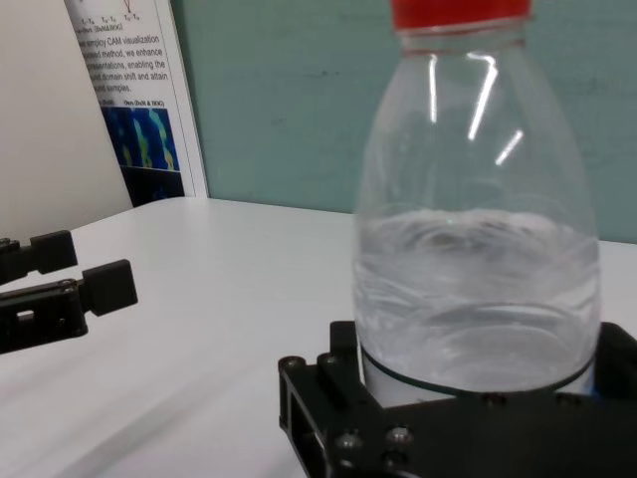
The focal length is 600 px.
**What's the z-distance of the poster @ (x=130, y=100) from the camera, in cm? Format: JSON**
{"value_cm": 83}

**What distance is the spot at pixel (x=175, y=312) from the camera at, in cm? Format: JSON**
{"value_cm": 51}

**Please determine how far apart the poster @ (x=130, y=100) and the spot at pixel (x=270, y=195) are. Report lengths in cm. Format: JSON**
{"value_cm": 24}

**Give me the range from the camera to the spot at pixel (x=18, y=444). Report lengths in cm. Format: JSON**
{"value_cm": 35}

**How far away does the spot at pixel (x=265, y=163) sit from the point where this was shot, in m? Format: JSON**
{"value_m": 0.76}

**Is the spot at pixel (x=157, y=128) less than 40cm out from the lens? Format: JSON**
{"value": false}

